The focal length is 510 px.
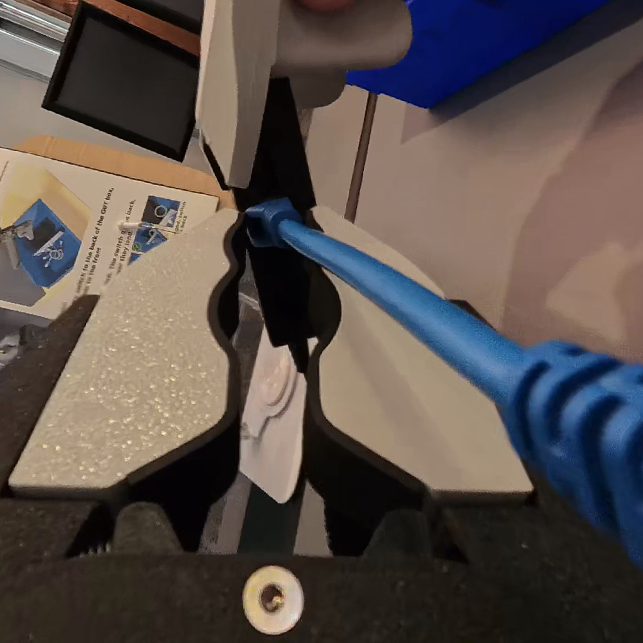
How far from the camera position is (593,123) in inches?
11.78

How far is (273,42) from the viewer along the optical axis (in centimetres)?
11.8

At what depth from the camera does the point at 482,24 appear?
0.327 metres

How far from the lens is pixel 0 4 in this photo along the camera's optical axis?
372.3 centimetres

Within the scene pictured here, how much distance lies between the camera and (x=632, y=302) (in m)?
0.263

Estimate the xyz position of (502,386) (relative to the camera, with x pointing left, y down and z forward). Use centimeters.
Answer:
(-1.8, 0.6, 5.4)

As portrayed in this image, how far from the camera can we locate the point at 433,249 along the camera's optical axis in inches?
15.87

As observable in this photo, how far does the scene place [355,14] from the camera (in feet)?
0.429

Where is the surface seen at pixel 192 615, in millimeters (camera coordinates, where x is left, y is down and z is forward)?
(13, 27, 52)

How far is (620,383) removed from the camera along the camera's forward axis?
4.6 cm

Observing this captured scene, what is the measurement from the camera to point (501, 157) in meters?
0.359

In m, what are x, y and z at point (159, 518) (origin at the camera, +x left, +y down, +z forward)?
(0.019, 0.022, 0.062)
